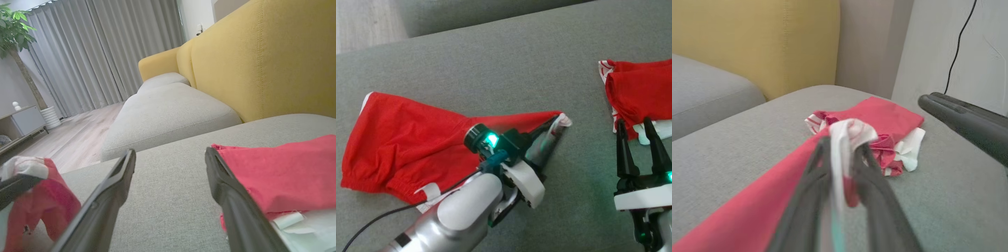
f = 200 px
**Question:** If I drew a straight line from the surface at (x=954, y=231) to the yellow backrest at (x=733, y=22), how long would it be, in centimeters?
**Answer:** Looks like 80.2 cm.

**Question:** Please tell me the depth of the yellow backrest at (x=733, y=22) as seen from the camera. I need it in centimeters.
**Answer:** I'd say 66.2 cm.

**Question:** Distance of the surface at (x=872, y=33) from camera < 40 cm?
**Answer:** No.

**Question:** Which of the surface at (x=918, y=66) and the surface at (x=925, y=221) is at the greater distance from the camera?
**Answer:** The surface at (x=918, y=66).

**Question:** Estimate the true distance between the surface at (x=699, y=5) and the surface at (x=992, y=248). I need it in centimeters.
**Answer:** Around 104.2 cm, point to point.

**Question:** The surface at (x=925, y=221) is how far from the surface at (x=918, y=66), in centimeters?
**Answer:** Approximately 86.1 cm.

